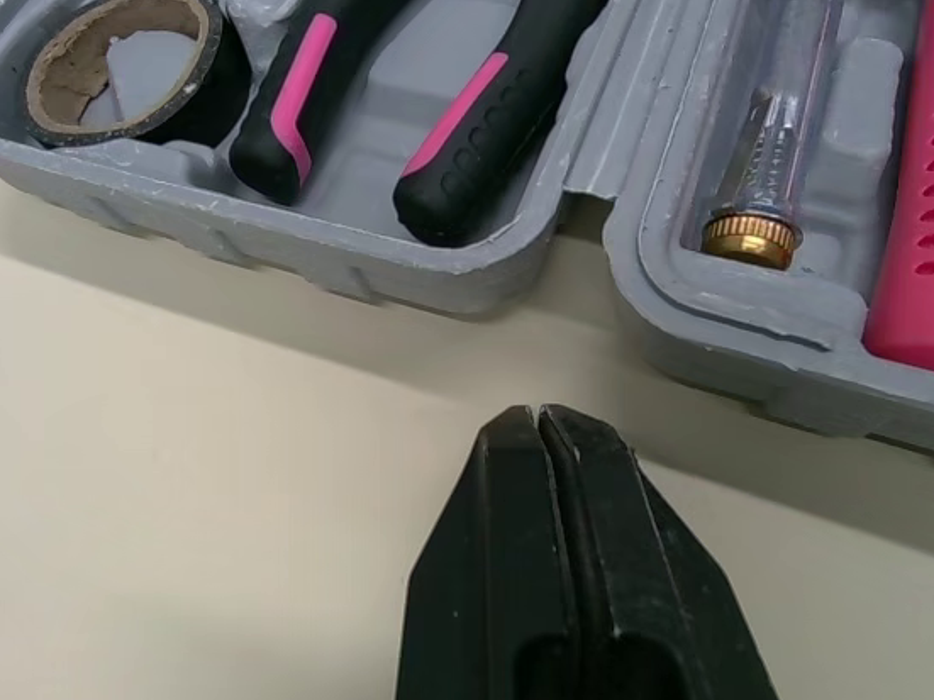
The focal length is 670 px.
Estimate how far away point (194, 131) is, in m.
0.123
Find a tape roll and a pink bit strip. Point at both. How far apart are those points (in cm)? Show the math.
Tape roll: at (204, 104), depth ≈ 12.2 cm
Pink bit strip: at (295, 92), depth ≈ 11.1 cm
Offset in the image plane ≈ 2.0 cm
Depth offset = 12.2 − 11.1 = 1.1 cm
Total distance = √(offset in the image plane² + depth offset²) = √(2.0² + 1.1²) = 2.3 cm
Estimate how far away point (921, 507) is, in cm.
9.0
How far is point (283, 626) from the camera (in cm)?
9.3
